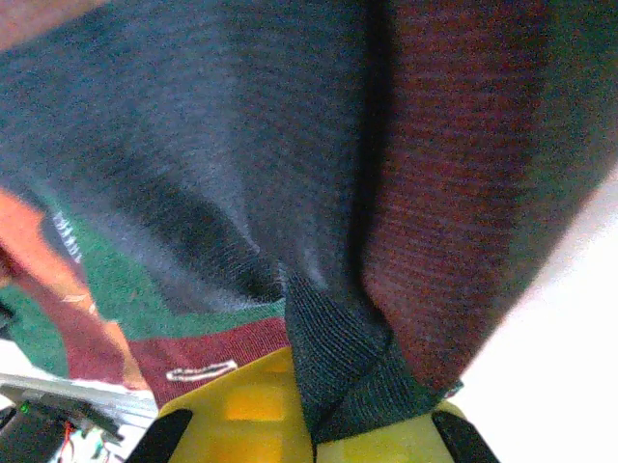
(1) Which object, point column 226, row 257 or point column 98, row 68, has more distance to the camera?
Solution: point column 226, row 257
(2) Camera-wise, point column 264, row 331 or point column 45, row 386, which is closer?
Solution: point column 264, row 331
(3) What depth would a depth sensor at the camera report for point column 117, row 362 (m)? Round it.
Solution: 0.19m
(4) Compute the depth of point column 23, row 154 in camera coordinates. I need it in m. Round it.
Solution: 0.10m
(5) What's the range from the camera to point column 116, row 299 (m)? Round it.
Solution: 0.13m
